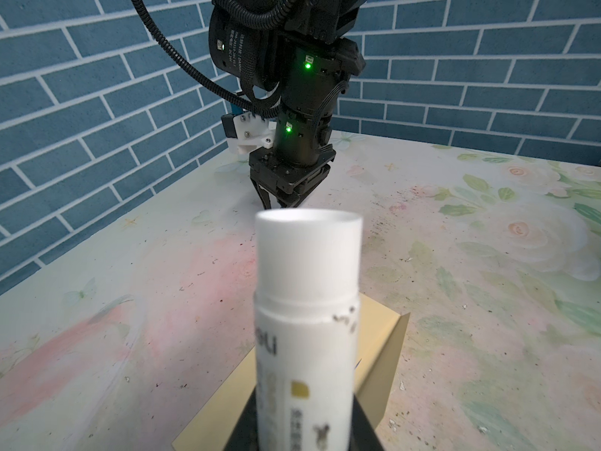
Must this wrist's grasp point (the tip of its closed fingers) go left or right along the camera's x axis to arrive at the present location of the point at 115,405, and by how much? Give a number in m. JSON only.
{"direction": "left", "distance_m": 0.182}

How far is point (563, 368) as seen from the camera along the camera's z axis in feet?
0.719

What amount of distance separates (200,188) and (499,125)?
2.019 ft

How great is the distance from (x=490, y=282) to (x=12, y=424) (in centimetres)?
52.5

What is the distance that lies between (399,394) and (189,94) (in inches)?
24.49

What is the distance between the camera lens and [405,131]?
634 millimetres

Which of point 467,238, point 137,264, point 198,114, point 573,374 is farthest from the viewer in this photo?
point 198,114

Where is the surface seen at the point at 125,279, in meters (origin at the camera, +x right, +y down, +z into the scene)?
(-0.254, 0.073, 0.360)

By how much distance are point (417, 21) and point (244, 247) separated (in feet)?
1.693

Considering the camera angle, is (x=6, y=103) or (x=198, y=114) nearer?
(x=6, y=103)

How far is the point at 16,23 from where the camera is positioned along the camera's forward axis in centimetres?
34.7

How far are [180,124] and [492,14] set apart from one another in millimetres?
603

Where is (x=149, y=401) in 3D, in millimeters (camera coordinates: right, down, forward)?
(-148, 161, 234)

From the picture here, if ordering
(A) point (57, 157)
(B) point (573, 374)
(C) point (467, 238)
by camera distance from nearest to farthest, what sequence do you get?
1. (B) point (573, 374)
2. (C) point (467, 238)
3. (A) point (57, 157)

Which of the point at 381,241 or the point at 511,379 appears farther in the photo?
the point at 381,241

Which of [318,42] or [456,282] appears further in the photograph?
[456,282]

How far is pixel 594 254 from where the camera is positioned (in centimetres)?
30.6

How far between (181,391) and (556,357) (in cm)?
35.9

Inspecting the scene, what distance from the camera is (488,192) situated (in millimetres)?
413

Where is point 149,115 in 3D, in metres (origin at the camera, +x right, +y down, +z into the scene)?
(-0.293, -0.195, 0.504)

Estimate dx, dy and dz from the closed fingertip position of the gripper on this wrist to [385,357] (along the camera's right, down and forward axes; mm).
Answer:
(85, 65, 152)

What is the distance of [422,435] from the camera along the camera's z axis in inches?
7.64

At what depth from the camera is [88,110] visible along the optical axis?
1.394 feet

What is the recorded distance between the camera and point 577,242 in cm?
32.0

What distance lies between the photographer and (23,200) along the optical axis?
0.384 meters

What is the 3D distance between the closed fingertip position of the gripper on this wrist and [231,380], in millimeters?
187

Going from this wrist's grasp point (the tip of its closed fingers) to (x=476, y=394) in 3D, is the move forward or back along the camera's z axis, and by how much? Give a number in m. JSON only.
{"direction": "forward", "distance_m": 0.121}
